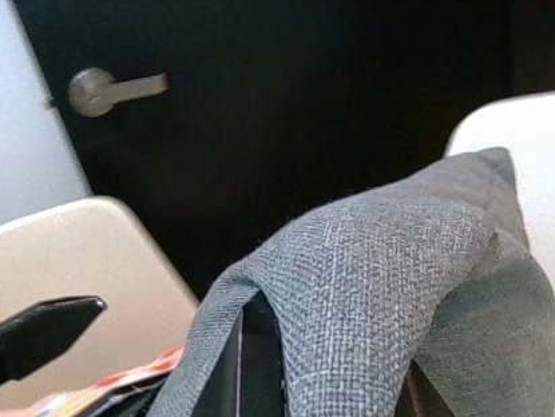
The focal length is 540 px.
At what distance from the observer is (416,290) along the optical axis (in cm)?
8.6

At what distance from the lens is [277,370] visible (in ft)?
0.243

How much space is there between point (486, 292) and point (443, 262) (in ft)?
0.126

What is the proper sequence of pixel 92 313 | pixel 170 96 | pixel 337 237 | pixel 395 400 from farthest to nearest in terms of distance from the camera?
pixel 170 96
pixel 92 313
pixel 337 237
pixel 395 400

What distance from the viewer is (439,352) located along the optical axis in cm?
11.7

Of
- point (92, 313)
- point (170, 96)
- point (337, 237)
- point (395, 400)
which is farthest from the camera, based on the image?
point (170, 96)

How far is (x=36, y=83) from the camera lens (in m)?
0.852

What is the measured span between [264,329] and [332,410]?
0.060 feet

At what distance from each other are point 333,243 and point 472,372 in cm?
5.6

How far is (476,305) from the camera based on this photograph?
0.127 metres

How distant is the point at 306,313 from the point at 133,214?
84.1 cm

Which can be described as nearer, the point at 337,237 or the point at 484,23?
the point at 337,237

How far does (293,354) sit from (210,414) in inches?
0.54

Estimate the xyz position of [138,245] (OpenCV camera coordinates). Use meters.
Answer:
(-0.192, 0.051, 0.739)

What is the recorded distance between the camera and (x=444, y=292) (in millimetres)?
94

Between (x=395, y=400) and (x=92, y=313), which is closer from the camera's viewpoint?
(x=395, y=400)

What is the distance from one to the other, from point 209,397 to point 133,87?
827 millimetres

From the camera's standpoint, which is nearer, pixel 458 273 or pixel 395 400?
pixel 395 400

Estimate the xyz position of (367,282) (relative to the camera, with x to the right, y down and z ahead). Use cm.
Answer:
(1.4, 1.1, 8.3)

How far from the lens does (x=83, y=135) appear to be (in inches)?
33.60

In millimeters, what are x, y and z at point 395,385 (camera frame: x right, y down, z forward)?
(15, 23, 70)

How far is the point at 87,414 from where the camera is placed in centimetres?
18.7

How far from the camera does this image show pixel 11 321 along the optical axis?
0.745 ft
